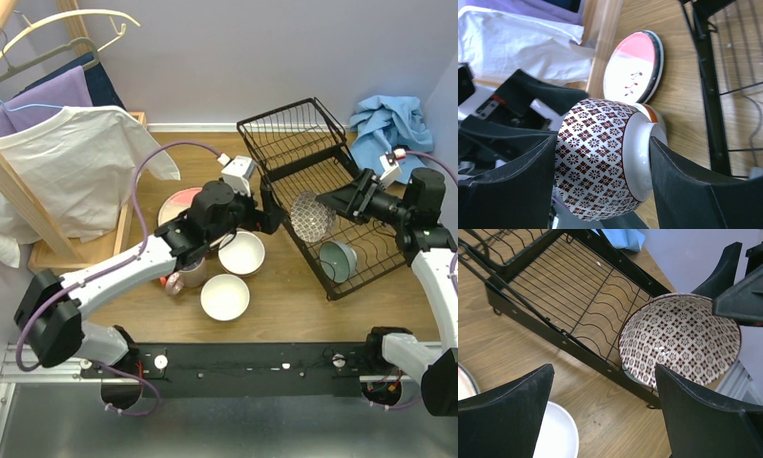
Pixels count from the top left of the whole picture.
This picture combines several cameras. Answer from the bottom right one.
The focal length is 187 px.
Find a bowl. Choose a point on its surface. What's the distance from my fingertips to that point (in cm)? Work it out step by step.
Where the fingertips would meet: at (603, 369), depth ~ 14.9 cm
Bowl: at (679, 338), depth ~ 22.4 cm
Ahead = object depth - fingertip depth = 22.4 - 14.9 = 7.5 cm
Right of the fingertips ~ 8.8 cm
Down from the fingertips ~ -2.7 cm
Straight-line distance = sqrt(ahead**2 + right**2 + down**2) = sqrt(7.5**2 + 8.8**2 + (-2.7)**2) = 11.9 cm
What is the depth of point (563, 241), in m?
0.48
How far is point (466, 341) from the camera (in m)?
0.31
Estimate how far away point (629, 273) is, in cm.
49.4
